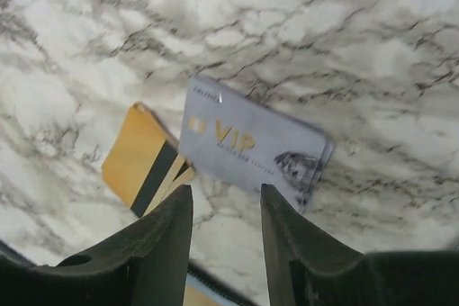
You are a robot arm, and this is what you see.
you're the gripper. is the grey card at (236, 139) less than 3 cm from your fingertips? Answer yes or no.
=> No
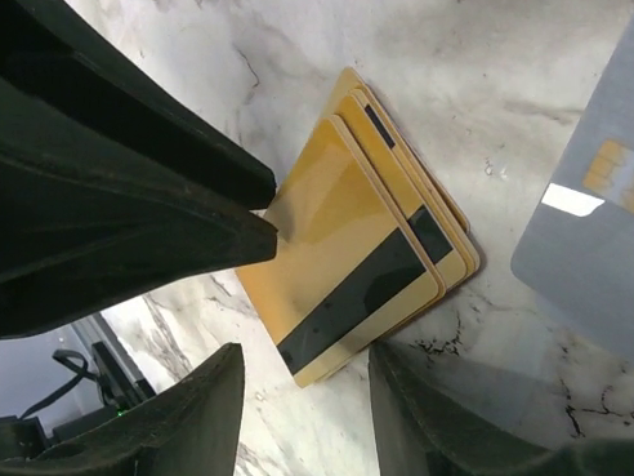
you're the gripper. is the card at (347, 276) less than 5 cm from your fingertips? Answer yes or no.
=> Yes
